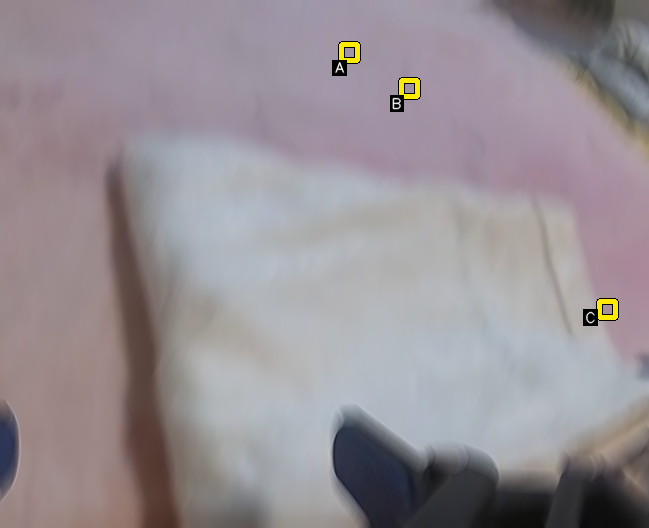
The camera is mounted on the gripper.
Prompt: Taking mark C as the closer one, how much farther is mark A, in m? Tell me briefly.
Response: Estimated 0.186 meters.

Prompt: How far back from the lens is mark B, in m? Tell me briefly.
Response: The depth is 0.614 meters.

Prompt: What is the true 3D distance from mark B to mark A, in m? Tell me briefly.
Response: Roughly 0.077 meters.

